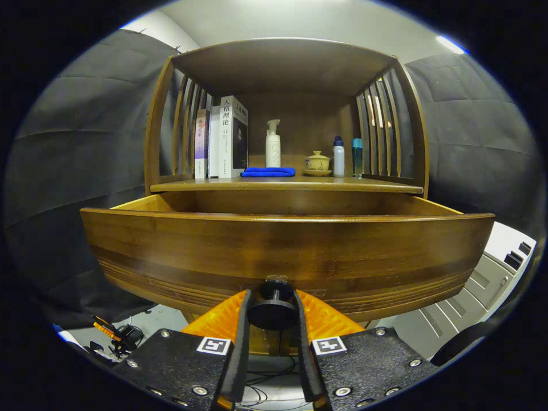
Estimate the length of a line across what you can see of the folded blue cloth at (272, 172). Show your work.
Actual size ≈ 13.9 cm
Edges: (243, 172), (295, 172)
Apparent size = 295 − 243 = 52 px
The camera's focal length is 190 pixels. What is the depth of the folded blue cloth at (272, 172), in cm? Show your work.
Depth = focal length × actual size / apparent size = 190 × 13.9 / 52 = 50.8 cm
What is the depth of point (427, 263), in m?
0.136
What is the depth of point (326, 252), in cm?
13.8
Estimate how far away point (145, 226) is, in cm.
14.6
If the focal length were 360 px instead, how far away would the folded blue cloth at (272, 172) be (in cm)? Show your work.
Depth = focal length × actual size / apparent size = 360 × 13.9 / 52 = 96.2 cm
